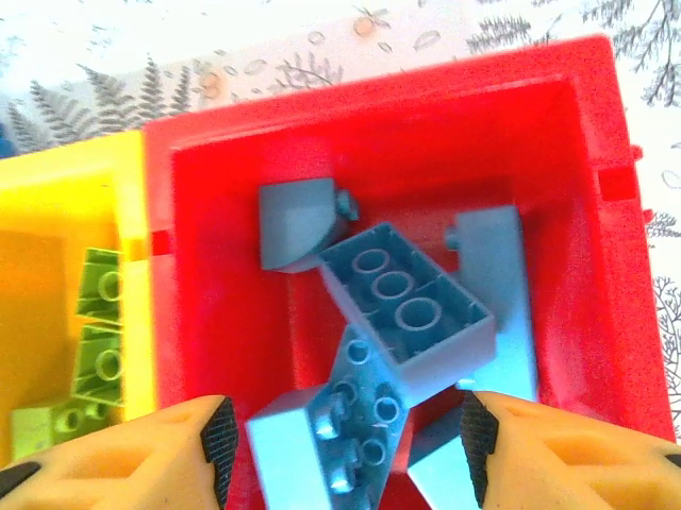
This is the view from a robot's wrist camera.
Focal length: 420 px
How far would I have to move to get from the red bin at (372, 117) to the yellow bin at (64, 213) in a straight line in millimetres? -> approx. 132 mm
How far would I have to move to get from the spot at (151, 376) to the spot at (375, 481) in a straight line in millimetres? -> approx. 78 mm
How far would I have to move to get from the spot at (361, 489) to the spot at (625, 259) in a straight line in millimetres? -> approx. 101 mm
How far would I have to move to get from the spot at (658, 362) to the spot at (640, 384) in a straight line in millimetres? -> approx. 6 mm
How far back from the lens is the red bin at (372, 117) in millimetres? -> approx. 106 mm
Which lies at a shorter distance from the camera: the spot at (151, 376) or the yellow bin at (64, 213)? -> the spot at (151, 376)
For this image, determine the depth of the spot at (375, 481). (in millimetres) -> approx. 135 mm
